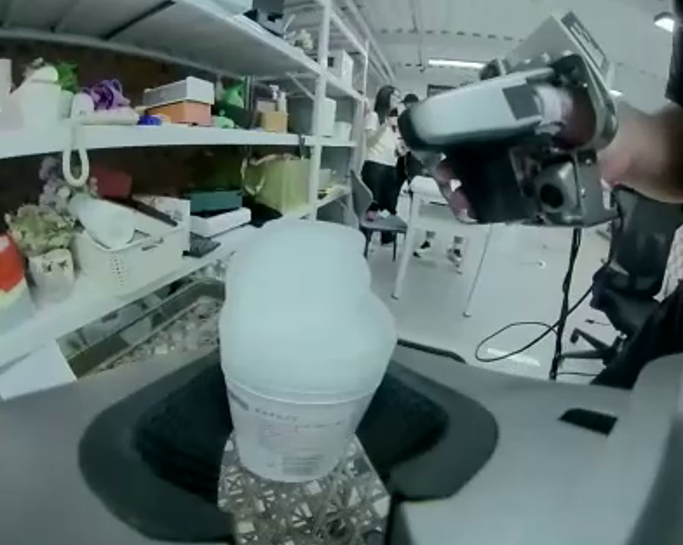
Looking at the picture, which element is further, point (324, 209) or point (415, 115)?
point (324, 209)

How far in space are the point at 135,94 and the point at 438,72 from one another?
5.781m

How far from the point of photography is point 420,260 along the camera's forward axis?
8.087 ft

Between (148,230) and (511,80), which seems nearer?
(511,80)

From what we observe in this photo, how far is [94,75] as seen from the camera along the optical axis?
0.574m

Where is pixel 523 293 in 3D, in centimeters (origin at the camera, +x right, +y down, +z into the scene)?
(151.9, 22.4, 209.1)

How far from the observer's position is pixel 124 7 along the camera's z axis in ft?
1.175

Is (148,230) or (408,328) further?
(408,328)

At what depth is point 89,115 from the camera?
33.2cm

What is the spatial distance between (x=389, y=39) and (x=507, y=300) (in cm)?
386.7

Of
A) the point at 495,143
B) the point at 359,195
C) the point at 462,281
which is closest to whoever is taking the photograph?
the point at 495,143

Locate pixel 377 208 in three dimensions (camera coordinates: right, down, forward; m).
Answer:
(0.323, -0.556, 2.280)

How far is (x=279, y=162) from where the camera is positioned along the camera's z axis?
115.4cm

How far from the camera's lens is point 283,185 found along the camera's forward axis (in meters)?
1.208

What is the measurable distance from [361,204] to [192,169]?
1152 millimetres

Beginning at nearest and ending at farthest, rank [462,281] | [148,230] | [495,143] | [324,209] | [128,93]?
[495,143], [148,230], [128,93], [462,281], [324,209]

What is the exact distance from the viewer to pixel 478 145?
131mm

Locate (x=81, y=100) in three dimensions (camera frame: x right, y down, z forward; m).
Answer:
(-0.553, -0.348, 0.313)

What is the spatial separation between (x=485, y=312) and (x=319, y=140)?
1.605m

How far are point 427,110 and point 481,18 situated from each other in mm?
4108

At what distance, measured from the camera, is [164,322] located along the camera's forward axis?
456 millimetres

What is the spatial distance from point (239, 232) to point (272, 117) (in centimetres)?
52.7

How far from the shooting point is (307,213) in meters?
1.512
